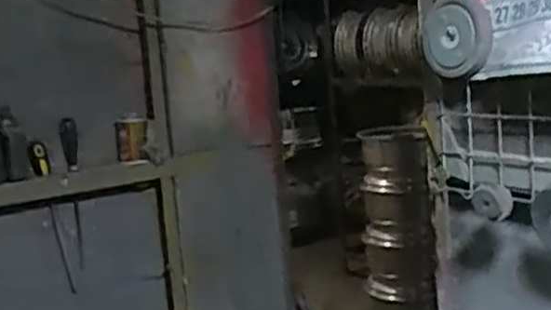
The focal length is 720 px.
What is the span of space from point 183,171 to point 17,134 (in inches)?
12.18

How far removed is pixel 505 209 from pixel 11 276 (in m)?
0.854

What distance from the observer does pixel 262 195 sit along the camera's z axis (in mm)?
1495

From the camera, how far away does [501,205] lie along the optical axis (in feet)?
3.064

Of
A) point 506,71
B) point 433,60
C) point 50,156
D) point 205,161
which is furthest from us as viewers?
point 205,161

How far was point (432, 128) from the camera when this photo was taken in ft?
3.370

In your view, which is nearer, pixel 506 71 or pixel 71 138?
pixel 506 71

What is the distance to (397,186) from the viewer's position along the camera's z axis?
9.387ft

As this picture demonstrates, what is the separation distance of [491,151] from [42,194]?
766 millimetres

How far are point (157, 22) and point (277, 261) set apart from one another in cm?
54.6

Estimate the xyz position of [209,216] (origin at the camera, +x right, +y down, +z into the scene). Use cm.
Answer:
(-13.0, 12.2, 145.6)

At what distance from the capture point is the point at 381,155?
110.02 inches

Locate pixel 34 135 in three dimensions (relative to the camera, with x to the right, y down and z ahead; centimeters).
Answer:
(-41.8, -3.5, 128.7)

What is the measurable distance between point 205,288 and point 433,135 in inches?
24.86

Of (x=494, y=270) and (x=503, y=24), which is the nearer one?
(x=503, y=24)

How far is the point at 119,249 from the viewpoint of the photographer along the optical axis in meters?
1.380

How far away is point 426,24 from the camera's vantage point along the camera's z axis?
1030 millimetres

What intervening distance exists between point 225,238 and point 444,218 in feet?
1.824

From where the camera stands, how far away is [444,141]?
40.40 inches

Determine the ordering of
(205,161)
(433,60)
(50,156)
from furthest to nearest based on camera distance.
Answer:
(205,161), (50,156), (433,60)

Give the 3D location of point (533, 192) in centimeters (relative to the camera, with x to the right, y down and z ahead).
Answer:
(32.3, 4.7, 88.6)

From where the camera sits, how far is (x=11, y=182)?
1.238 metres

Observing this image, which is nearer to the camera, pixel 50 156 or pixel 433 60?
pixel 433 60
